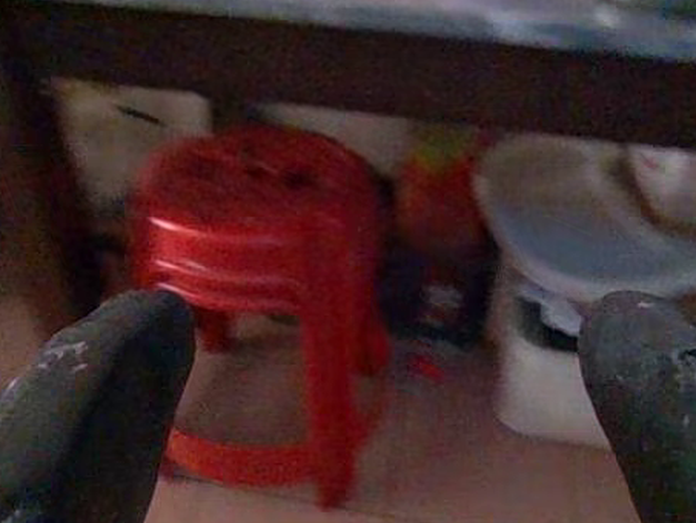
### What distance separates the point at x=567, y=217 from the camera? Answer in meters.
Approximately 0.982 meters.

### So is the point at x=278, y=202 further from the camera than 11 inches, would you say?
yes

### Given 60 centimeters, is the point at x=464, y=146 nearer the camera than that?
no

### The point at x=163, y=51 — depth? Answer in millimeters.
500 millimeters or so.

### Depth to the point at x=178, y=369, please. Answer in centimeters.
9.5 centimeters from the camera.

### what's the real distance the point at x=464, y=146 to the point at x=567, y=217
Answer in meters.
About 0.197 meters apart.

